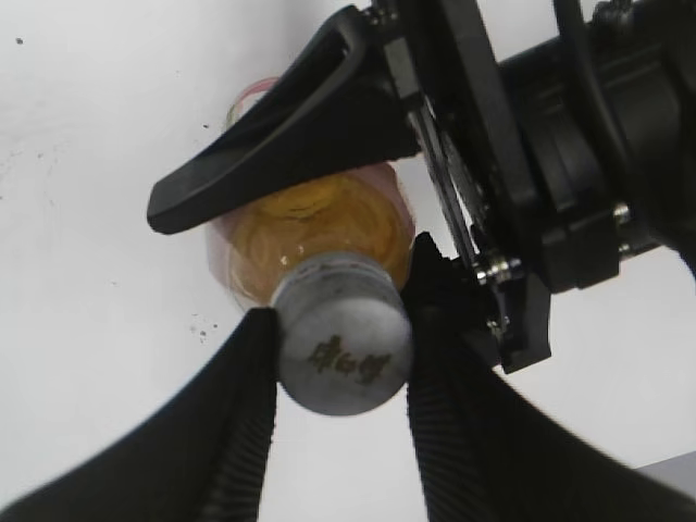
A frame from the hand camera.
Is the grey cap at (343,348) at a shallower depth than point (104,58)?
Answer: yes
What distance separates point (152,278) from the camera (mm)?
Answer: 334 mm
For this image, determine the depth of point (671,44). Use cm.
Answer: 12.2 cm
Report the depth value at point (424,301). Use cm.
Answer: 18.3 cm
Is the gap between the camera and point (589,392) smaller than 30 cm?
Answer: no
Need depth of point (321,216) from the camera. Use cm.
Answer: 14.4 cm
